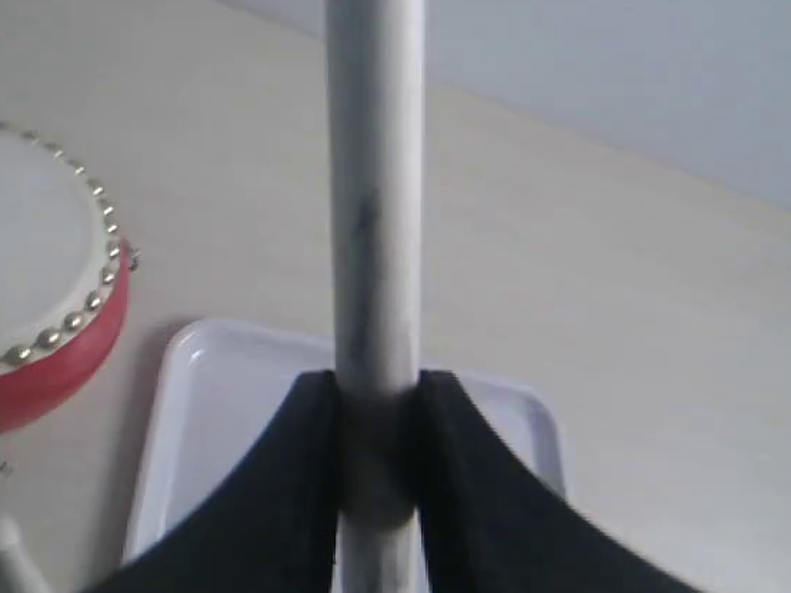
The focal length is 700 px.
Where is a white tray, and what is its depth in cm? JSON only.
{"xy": [226, 375], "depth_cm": 39.7}
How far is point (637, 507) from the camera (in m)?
0.464
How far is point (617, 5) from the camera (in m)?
0.546
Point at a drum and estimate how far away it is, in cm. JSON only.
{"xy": [20, 249], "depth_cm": 28.3}
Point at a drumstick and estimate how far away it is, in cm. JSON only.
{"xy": [2, 537], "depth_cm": 31.3}
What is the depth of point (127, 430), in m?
0.363
